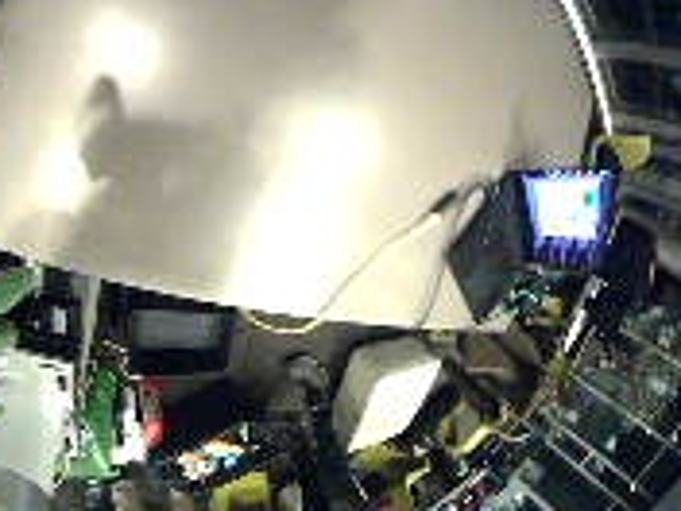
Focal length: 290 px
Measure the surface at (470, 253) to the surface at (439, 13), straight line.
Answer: 18.0in
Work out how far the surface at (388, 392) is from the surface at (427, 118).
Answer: 53.5in
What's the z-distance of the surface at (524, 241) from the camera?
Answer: 29.5in
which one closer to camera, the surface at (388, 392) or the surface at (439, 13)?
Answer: the surface at (439, 13)
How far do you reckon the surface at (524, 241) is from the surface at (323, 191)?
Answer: 25.9in
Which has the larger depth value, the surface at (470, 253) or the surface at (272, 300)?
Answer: the surface at (470, 253)
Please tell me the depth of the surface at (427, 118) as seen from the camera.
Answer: 16.6in
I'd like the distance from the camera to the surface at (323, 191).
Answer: 14.7in
